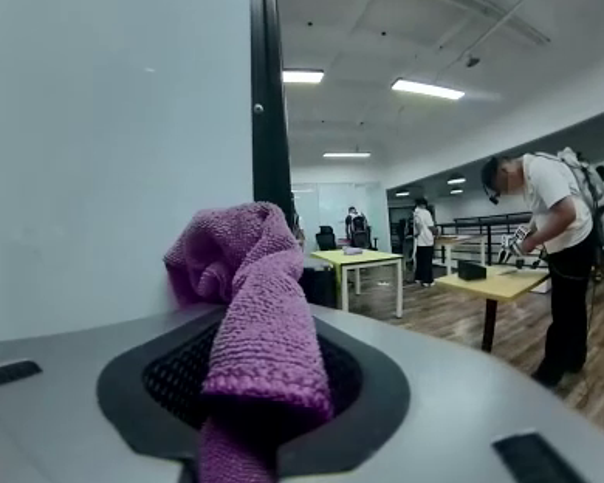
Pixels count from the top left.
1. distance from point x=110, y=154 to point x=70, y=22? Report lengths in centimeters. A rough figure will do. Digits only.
15
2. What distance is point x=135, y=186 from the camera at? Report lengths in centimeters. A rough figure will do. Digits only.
11
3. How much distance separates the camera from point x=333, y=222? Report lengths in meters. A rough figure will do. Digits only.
4.92
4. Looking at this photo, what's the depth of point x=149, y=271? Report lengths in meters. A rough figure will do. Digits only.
0.12
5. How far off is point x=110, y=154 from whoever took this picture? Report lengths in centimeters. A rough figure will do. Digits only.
11
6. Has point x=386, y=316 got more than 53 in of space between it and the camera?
Yep.
